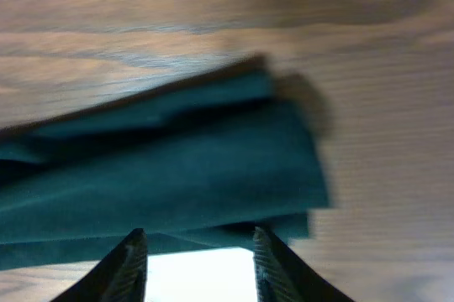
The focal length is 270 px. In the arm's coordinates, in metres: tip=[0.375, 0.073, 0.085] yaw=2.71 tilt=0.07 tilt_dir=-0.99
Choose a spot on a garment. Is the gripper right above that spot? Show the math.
Garment: pixel (185, 162)
Where the gripper would land: (206, 156)
Error right in the picture ≈ -0.013 m
Error up in the picture ≈ -0.005 m
Picture right, in the arm's axes = (cos(yaw), sin(yaw)) = (cos(2.71), sin(2.71)) = (-0.908, 0.418)
Picture up, in the arm's axes = (-sin(yaw), cos(yaw)) = (-0.418, -0.908)
Move = error right × picture right + error up × picture up = -0.013 × (-0.908, 0.418) + (-0.005) × (-0.418, -0.908) = (0.014, -0.001) m
New position = tip + move = (0.375, 0.073) + (0.014, -0.001) = (0.389, 0.072) m
Length of the move = √(0.014² + (-0.001)²) = 0.014 m
Lined up (within 0.02 m)? 0.014 < 0.02, so yes
